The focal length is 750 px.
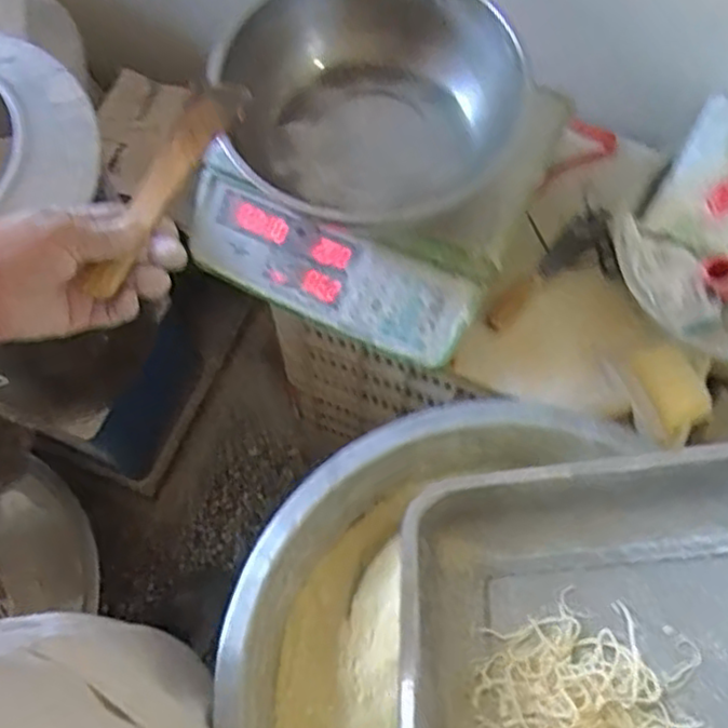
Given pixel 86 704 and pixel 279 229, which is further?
pixel 279 229

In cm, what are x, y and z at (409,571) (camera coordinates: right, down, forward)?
(3.3, 15.0, 54.2)

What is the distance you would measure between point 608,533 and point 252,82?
567 mm

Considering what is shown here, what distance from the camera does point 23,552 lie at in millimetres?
1197

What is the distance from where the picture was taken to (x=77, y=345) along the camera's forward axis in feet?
2.87

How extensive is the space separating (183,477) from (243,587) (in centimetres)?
68.0

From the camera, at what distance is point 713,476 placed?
52.1cm

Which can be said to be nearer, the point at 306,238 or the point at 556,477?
the point at 556,477

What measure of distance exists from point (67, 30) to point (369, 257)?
53.7 cm

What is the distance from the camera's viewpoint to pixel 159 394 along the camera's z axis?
134.9 cm

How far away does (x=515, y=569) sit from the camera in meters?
0.57

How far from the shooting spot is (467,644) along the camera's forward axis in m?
0.56

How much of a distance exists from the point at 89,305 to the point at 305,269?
335mm

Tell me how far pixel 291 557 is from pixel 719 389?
0.93 metres

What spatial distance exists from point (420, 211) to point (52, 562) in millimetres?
906

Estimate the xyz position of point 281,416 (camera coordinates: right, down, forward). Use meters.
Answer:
(-0.152, 0.096, 1.376)

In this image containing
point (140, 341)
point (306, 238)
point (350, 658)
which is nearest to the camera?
point (350, 658)

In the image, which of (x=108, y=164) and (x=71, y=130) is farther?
(x=108, y=164)

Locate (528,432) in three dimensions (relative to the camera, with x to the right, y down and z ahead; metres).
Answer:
(0.163, 0.068, 0.743)

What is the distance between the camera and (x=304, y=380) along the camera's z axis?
1.10 meters

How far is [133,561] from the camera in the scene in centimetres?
127.2

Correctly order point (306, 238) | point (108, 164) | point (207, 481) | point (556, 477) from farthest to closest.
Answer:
point (207, 481) → point (108, 164) → point (306, 238) → point (556, 477)

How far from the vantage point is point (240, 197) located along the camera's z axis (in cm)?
79.0
